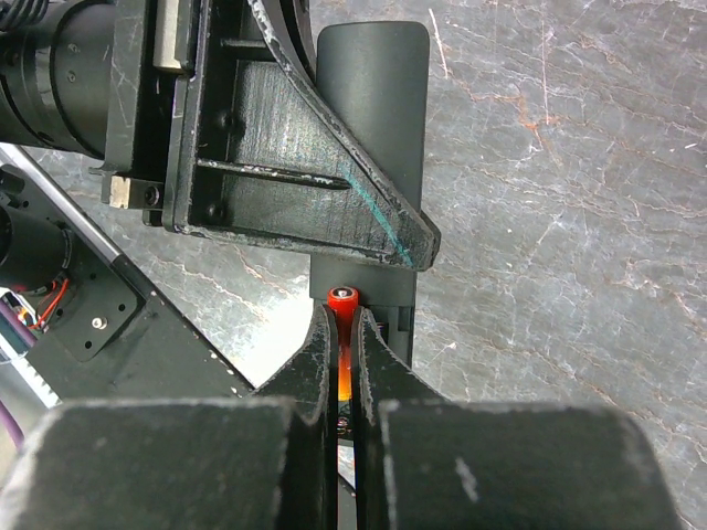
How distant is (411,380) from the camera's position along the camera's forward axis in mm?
87

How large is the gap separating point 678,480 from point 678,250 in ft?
0.511

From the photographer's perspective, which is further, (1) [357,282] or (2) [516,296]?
(2) [516,296]

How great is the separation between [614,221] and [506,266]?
0.086 metres

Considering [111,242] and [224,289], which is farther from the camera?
[111,242]

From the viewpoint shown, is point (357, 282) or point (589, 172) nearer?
point (357, 282)

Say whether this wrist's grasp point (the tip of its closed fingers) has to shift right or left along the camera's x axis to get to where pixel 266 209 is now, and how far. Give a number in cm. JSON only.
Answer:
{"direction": "left", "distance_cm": 2.6}

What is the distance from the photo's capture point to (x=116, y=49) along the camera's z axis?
0.128m

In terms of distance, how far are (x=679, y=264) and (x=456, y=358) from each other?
0.564 feet

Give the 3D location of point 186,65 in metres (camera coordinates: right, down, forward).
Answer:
(-0.050, -0.060, 0.129)

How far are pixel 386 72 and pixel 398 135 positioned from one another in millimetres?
20

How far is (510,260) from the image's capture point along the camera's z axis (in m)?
0.321

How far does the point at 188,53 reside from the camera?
12.8cm

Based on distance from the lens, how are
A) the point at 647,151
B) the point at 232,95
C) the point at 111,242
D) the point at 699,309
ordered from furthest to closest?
the point at 111,242 > the point at 647,151 > the point at 699,309 > the point at 232,95

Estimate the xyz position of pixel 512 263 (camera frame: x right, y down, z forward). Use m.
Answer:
(0.119, -0.002, 0.321)

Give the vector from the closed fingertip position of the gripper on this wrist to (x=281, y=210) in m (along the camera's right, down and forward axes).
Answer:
(-0.021, -0.037, -0.004)

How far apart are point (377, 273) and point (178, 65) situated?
0.090 m

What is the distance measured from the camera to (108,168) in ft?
0.433

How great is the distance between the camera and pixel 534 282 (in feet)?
1.038

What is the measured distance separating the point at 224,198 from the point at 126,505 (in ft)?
0.419

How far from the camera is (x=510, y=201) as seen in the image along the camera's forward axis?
1.081ft

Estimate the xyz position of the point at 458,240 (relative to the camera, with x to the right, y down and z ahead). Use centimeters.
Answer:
(8.2, -1.9, 32.9)

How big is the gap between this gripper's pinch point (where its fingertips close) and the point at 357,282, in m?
0.013

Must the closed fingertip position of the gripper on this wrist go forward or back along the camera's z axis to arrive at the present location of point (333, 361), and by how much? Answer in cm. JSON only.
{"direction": "back", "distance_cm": 4.9}

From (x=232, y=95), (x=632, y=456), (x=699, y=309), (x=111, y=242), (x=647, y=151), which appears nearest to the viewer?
(x=632, y=456)

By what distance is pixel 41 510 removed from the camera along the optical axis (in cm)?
3.0

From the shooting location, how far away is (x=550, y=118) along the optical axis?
0.337 m
